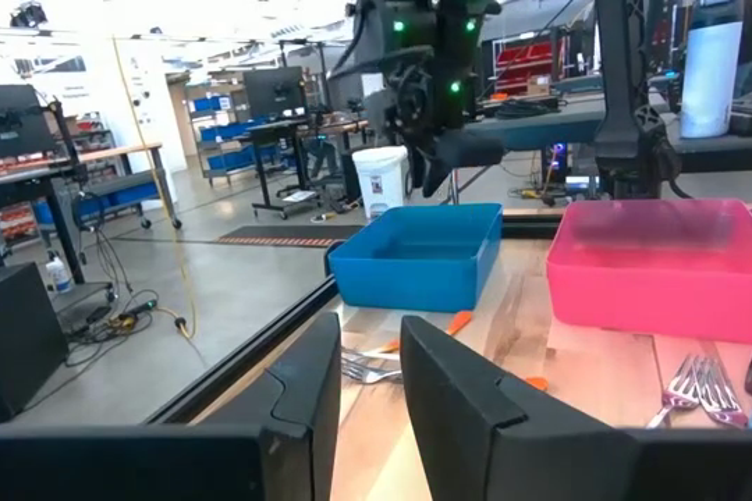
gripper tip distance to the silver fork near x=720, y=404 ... 14 in
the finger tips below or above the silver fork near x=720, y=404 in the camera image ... above
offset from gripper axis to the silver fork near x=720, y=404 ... right 11 in; down 6 in
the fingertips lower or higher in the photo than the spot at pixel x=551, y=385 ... higher
